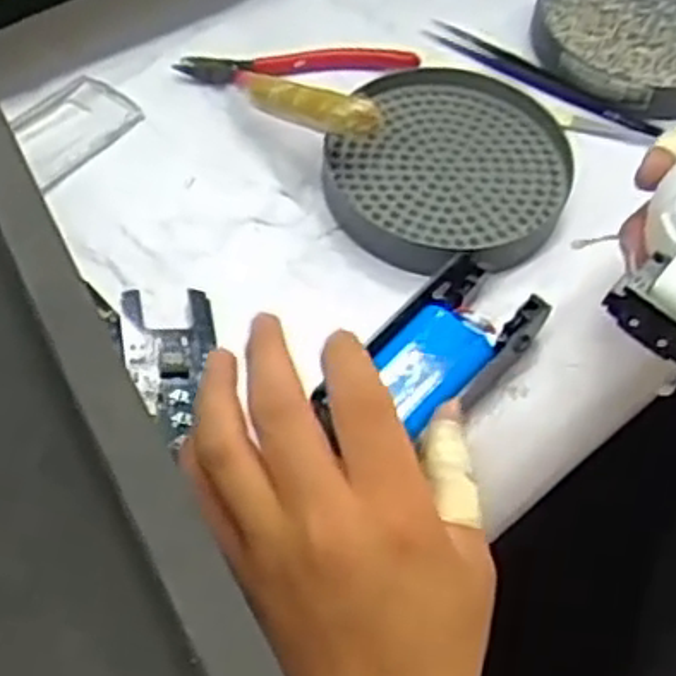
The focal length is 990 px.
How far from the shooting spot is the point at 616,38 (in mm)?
543

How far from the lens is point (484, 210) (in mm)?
465

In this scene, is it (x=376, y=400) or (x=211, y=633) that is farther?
(x=376, y=400)

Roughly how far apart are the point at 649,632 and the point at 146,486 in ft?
1.740

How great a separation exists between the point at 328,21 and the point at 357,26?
16mm

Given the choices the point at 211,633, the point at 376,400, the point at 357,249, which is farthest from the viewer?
the point at 357,249

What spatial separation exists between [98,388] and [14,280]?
5.6 cm

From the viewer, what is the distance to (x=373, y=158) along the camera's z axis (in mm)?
476

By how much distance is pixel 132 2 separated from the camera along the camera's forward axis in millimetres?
543

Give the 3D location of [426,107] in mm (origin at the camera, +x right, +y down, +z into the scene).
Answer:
(42, -114, 500)

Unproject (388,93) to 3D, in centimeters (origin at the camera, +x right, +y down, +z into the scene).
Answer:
(2.4, -12.2, 50.3)

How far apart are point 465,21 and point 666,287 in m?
0.249

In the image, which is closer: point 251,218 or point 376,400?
point 376,400

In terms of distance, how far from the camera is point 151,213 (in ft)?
1.505

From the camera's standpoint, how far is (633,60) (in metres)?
0.531

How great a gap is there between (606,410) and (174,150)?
236 millimetres

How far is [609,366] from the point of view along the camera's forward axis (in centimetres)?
43.6

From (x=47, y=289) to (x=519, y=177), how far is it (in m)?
0.250

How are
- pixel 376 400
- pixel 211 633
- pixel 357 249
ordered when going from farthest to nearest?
pixel 357 249 → pixel 376 400 → pixel 211 633

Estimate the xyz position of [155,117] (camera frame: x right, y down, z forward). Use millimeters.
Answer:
(-92, -110, 494)

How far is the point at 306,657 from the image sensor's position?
31.6cm

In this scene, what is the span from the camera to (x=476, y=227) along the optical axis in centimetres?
45.8

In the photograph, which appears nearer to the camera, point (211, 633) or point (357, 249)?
point (211, 633)
